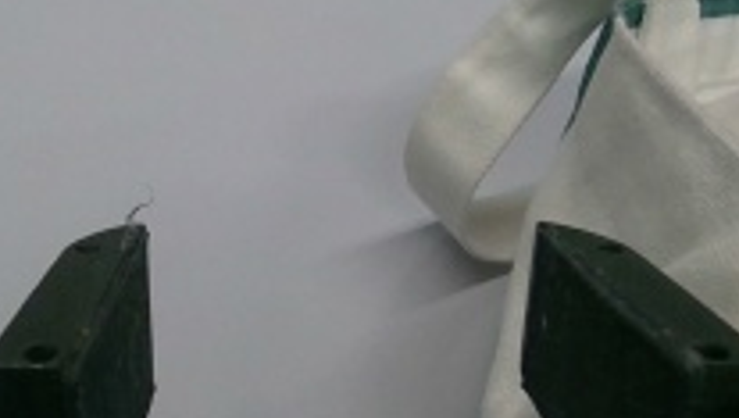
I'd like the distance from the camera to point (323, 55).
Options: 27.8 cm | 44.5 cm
27.8 cm
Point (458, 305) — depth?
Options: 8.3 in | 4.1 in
8.3 in
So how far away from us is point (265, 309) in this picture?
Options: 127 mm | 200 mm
200 mm
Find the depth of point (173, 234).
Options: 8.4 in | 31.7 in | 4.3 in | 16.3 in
8.4 in
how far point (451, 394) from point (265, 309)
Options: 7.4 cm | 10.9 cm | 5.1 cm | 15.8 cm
5.1 cm
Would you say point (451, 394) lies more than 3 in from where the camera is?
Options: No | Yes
Yes
